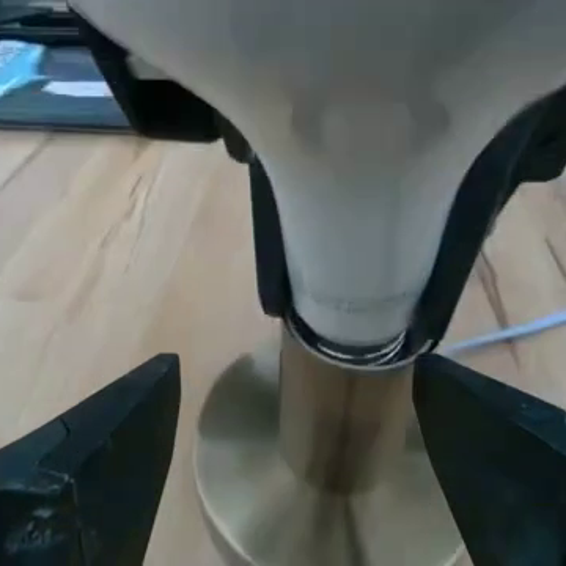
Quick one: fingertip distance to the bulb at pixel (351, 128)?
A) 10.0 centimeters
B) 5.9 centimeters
B) 5.9 centimeters
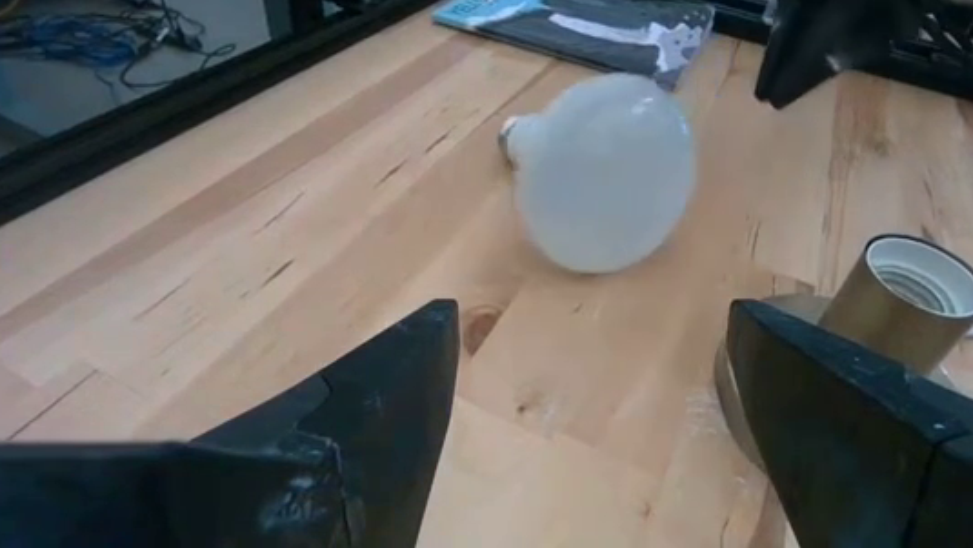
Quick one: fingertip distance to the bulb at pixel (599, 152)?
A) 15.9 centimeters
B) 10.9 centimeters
A) 15.9 centimeters
